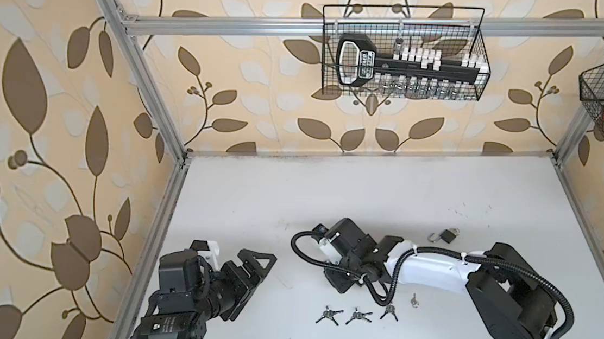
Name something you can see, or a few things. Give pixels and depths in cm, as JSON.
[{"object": "black tool set in basket", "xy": [359, 62], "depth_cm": 85.8}, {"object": "aluminium frame", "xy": [132, 29], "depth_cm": 93.7}]
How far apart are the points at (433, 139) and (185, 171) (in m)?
0.758
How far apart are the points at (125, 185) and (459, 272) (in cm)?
83.4
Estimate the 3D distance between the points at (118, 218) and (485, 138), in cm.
103.5
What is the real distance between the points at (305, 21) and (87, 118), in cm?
52.5
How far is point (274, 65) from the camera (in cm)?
103.4
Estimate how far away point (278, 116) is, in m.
1.152
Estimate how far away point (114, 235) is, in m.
0.947
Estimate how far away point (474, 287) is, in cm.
52.4
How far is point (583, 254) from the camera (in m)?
1.016
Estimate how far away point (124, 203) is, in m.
0.991
